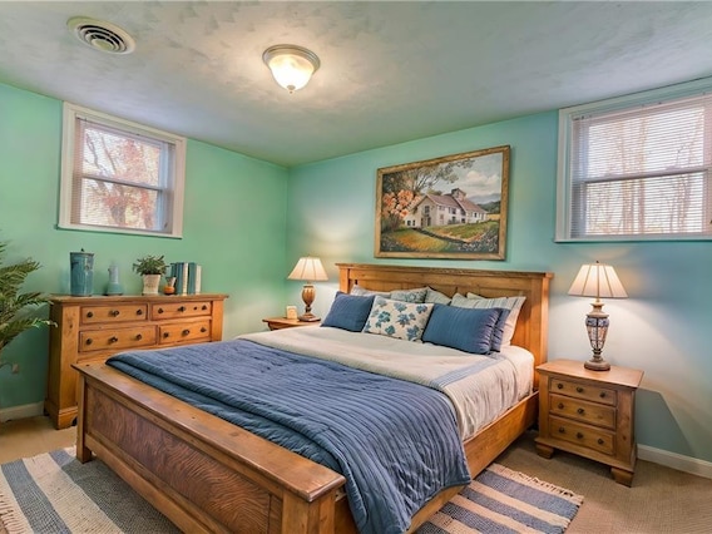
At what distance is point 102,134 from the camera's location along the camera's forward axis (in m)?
3.44

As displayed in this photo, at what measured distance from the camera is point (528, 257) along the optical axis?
3.23 meters

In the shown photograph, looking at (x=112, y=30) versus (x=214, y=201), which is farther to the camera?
(x=214, y=201)

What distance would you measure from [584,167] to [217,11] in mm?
2657

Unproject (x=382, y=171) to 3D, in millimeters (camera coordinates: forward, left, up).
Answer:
(4115, -274, 987)

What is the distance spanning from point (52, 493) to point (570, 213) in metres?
3.68

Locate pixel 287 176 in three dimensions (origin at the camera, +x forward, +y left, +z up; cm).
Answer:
(502, 87, 115)

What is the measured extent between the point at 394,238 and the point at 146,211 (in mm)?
2414

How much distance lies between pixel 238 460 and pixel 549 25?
7.91 feet

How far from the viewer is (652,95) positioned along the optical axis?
8.95 feet

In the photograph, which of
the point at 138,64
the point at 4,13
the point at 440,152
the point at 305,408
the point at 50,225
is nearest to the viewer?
the point at 305,408

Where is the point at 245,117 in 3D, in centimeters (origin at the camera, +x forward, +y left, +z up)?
(334, 94, 126)

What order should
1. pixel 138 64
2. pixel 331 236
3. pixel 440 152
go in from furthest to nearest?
pixel 331 236
pixel 440 152
pixel 138 64

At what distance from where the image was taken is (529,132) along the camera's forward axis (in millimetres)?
3233

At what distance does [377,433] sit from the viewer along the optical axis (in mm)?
1514

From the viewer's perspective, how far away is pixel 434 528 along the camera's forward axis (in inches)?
73.5

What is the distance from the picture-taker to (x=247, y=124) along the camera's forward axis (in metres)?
3.52

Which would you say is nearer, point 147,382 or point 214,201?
point 147,382

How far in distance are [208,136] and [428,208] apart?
2.24 metres

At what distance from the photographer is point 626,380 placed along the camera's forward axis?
243 centimetres

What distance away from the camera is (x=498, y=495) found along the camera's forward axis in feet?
7.09

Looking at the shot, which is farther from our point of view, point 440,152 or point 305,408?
point 440,152

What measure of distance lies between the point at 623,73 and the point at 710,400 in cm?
209
